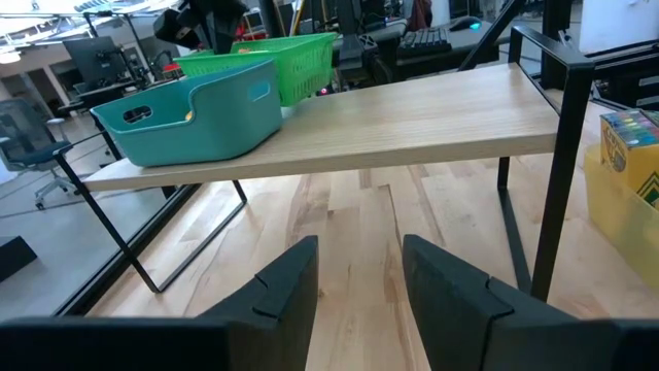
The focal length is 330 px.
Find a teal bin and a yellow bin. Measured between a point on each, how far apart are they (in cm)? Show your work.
Teal bin: at (230, 97), depth ≈ 24.9 cm
Yellow bin: at (623, 215), depth ≈ 25.8 cm
Offset in the image plane ≈ 31.8 cm
Depth offset = 25.8 − 24.9 = 0.9 cm
Straight-line distance = √(offset in the image plane² + depth offset²) = √(31.8² + 0.9²) = 31.8 cm
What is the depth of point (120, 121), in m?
0.311
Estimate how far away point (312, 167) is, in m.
0.234
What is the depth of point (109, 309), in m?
0.388
